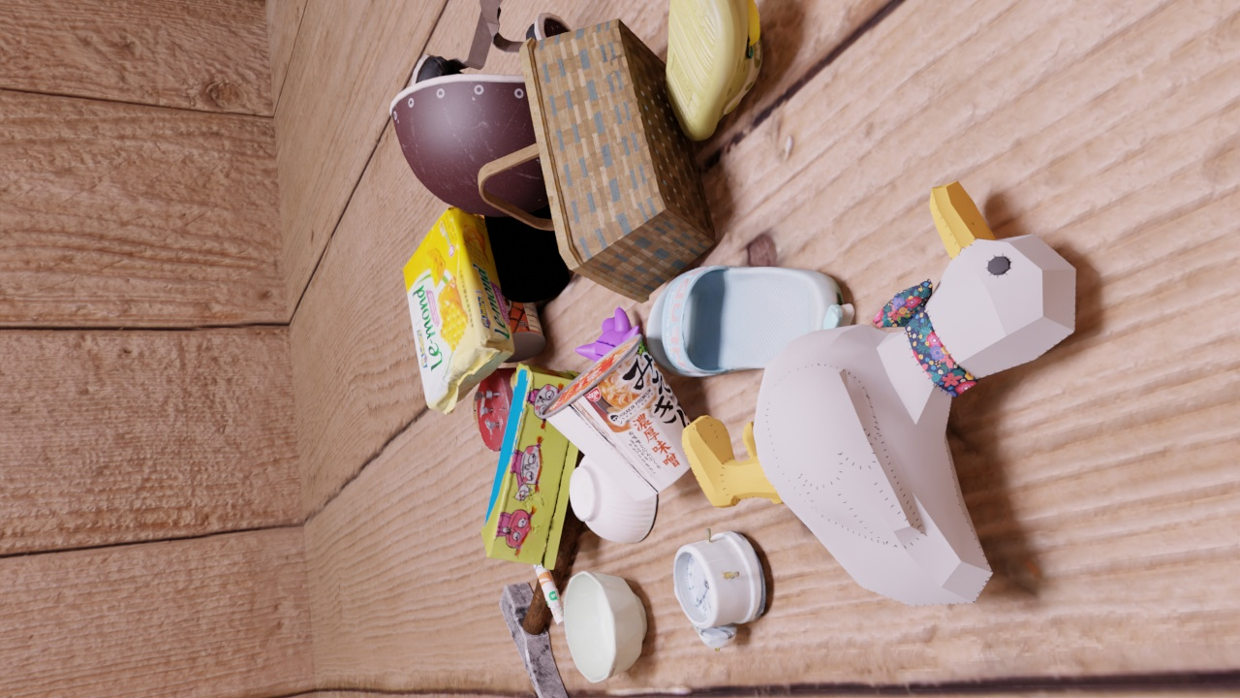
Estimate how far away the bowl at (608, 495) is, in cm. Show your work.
Opposite edges: (569, 481), (652, 528)
Physical size across the view ≈ 10.5 cm
Apparent size = √((652 - 569)² + (528 - 481)²) = 95 px
Focal length ≈ 890 px
Distance = focal length · physical size / apparent size = 890 · 10.5 / 95 = 98.4 cm
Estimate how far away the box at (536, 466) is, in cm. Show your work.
Opposite edges: (555, 371), (515, 562)
Physical size across the view ≈ 22.9 cm
Apparent size = √((555 - 515)² + (562 - 371)²) = 195 px
Distance = focal length · physical size / apparent size = 890 · 22.9 / 195 = 104.5 cm
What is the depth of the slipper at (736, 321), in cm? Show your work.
Opposite edges: (645, 335), (851, 305)
Physical size across the view ≈ 18.1 cm
Apparent size = √((851 - 645)² + (335 - 305)²) = 208 px
Distance = focal length · physical size / apparent size = 890 · 18.1 / 208 = 77.4 cm
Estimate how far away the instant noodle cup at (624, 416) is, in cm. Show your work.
Opposite edges: (588, 368), (676, 482)
Physical size across the view ≈ 13.8 cm
Apparent size = √((676 - 588)² + (482 - 368)²) = 144 px
Distance = focal length · physical size / apparent size = 890 · 13.8 / 144 = 85.3 cm
